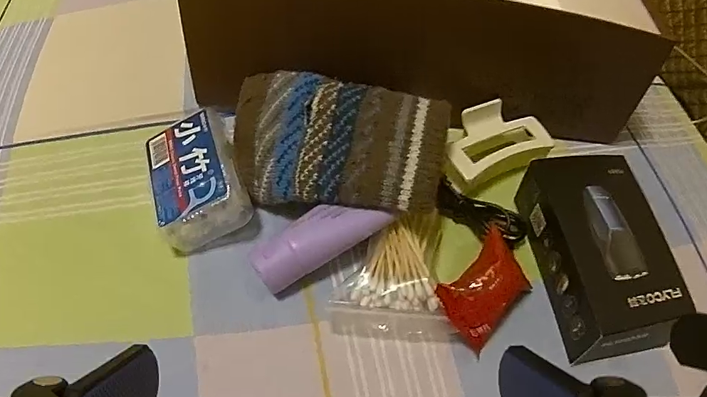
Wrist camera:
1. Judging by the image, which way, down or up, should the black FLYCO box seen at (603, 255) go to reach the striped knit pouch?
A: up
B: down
A
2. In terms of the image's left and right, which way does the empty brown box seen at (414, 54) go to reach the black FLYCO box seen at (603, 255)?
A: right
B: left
A
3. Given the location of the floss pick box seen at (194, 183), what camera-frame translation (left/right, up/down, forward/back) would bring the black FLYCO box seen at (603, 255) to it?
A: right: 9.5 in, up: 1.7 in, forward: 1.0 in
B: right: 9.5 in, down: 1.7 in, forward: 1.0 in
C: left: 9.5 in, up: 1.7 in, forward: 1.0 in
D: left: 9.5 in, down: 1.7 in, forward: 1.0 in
C
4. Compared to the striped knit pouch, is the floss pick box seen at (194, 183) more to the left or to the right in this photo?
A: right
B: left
B
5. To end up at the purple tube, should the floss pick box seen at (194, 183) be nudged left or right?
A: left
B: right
B
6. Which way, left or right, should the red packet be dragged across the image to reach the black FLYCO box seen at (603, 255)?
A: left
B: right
B
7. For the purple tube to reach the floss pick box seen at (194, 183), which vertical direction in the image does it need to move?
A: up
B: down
A
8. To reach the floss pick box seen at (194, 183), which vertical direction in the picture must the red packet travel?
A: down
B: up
B
